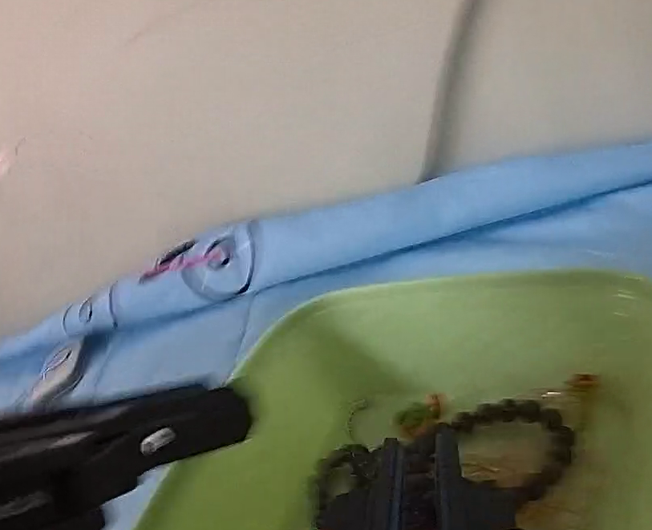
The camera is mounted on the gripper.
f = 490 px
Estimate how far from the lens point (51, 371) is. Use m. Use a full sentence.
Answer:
Point (51, 371) has a depth from the camera of 0.42 metres.
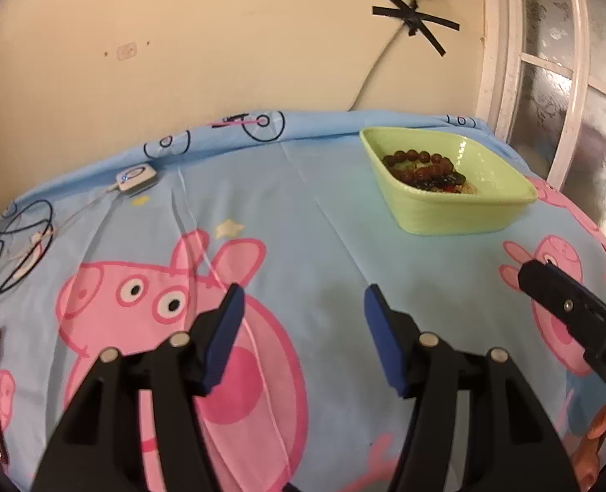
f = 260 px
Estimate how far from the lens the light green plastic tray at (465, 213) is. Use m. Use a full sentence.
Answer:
The light green plastic tray at (465, 213) has a depth from the camera of 0.18 metres.
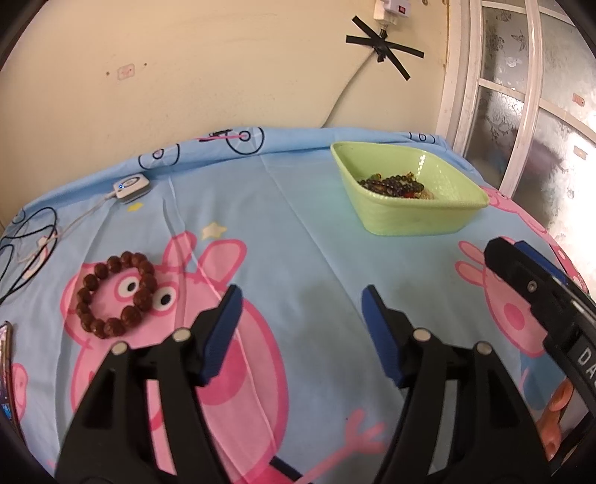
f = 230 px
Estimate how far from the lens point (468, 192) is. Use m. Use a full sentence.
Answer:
Point (468, 192) has a depth from the camera of 0.23 metres.
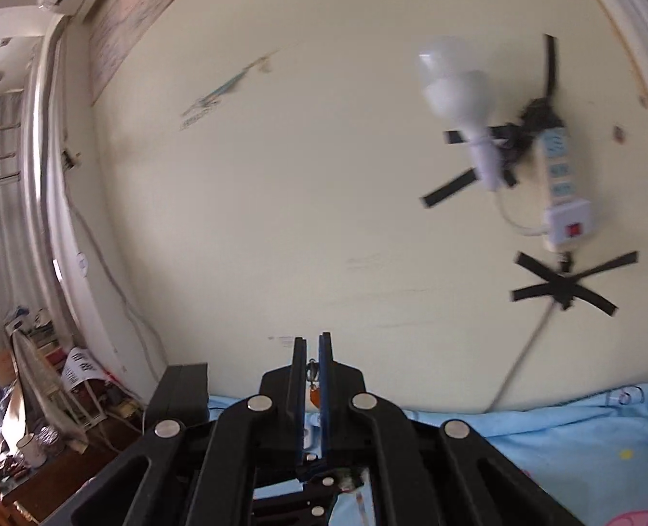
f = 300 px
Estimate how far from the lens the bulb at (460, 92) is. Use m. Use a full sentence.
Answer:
The bulb at (460, 92) has a depth from the camera of 0.23 metres.
